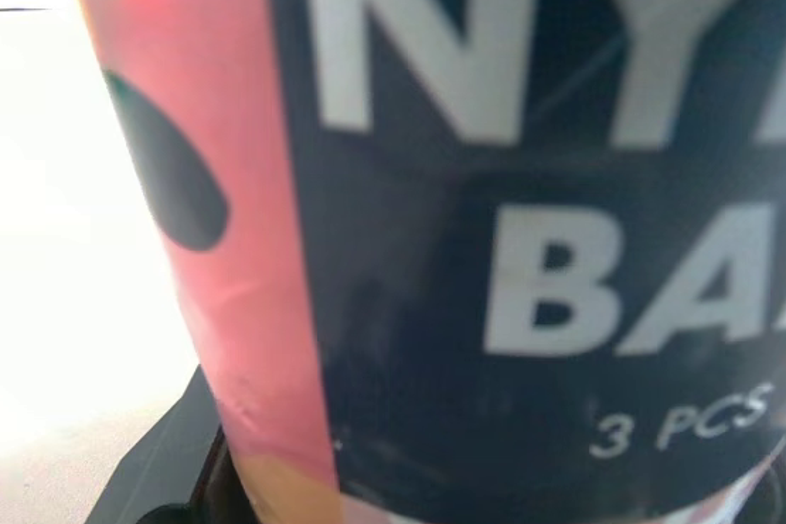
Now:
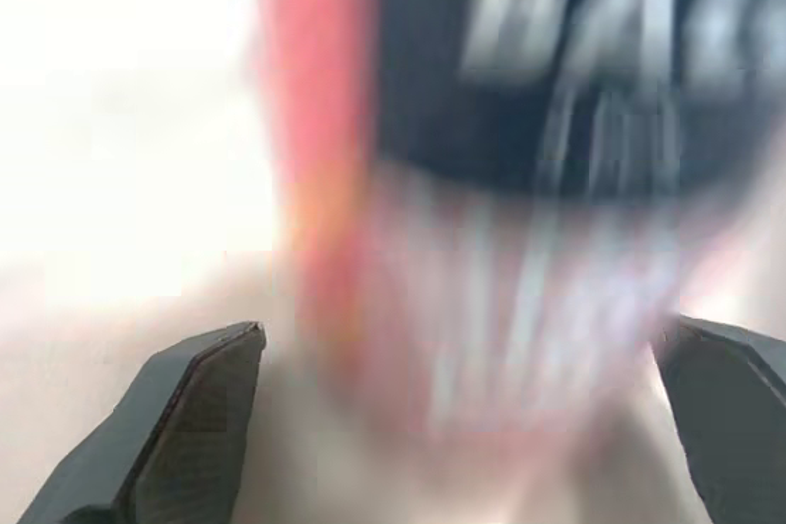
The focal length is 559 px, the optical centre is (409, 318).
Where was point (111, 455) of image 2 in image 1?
on the gripper
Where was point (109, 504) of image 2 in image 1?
on the gripper
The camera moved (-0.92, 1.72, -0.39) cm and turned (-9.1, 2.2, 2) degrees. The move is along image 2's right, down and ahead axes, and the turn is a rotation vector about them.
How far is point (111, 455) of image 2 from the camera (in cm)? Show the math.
Same point in image 1: it moves with the camera, so can't triangulate
Depth by eye ≈ 6.0 cm
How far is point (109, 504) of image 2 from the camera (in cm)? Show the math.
Same point in image 1: it moves with the camera, so can't triangulate
Depth by eye ≈ 5.5 cm
